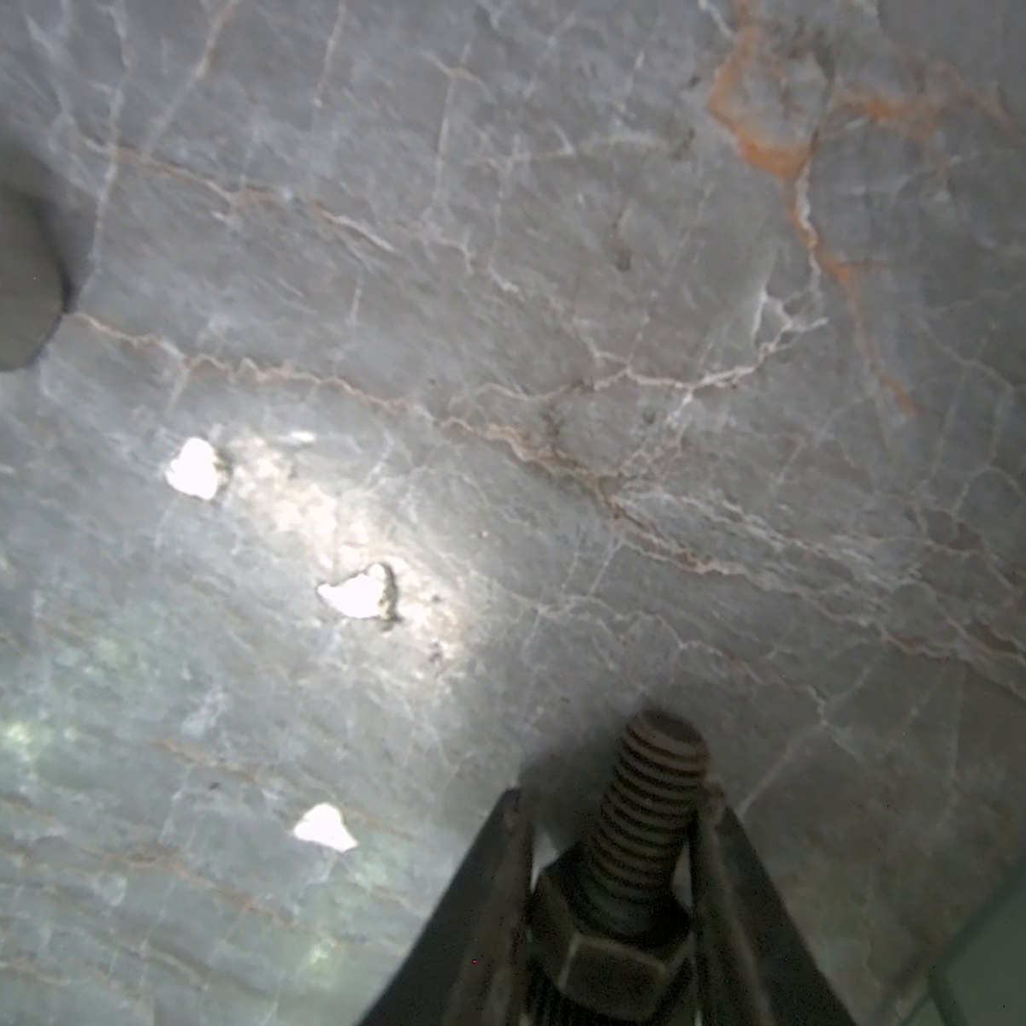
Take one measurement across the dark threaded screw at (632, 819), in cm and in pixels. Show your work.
True size ≈ 1.4 cm
Edges: (598, 807), (687, 839)
Size in pixels = √((687 − 598)² + (839 − 807)²) = 95 px
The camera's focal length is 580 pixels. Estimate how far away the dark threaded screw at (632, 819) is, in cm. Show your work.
Distance = focal length × true size ÷ size in pixels = 580 × 1.4 ÷ 95 = 8.5 cm
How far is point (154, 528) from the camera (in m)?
0.09
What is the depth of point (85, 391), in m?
0.09
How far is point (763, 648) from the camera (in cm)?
8.9
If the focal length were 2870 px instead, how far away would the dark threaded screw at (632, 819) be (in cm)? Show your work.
Distance = focal length × true size ÷ size in pixels = 2870 × 1.4 ÷ 95 = 42.3 cm
